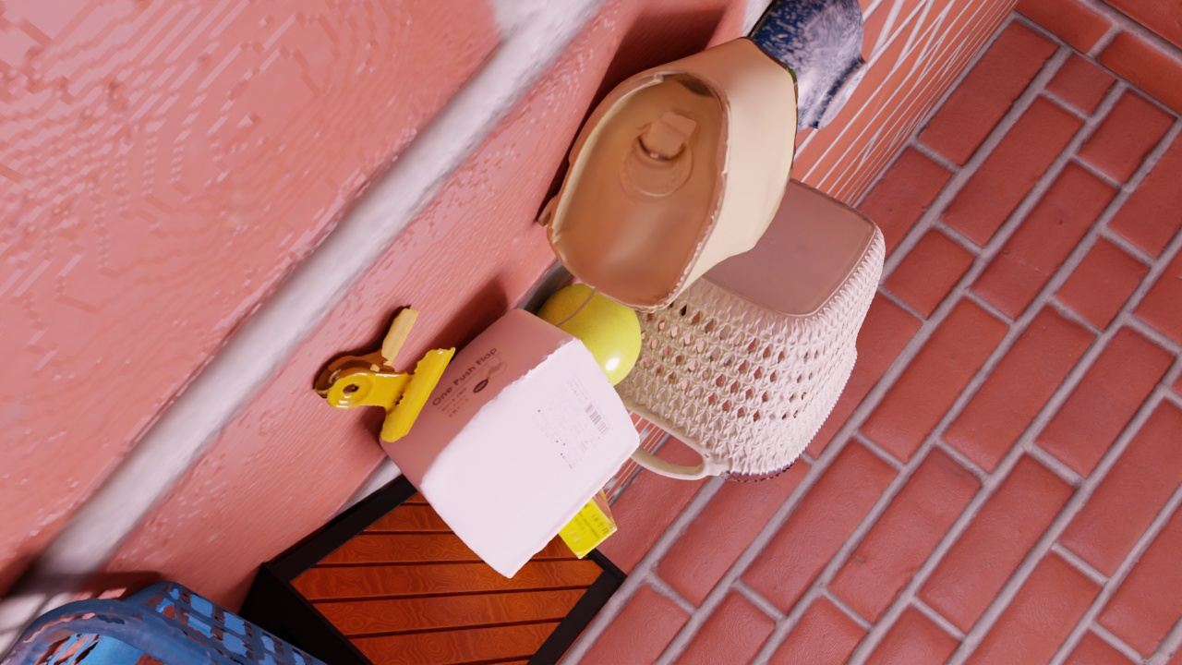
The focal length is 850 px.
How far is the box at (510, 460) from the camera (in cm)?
45.2
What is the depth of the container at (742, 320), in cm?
63.4
